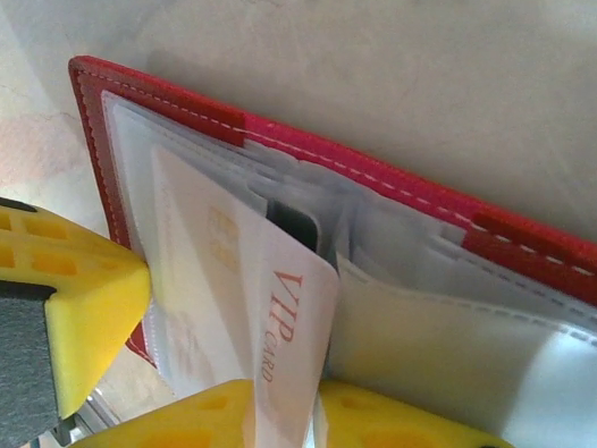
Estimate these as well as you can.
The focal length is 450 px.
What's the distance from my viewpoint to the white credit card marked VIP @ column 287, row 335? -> It's roughly 3.6 inches from the lens.
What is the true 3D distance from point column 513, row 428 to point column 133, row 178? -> Roughly 3.8 inches.
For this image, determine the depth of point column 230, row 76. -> 3.6 inches.
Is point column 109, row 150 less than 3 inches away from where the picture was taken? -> no
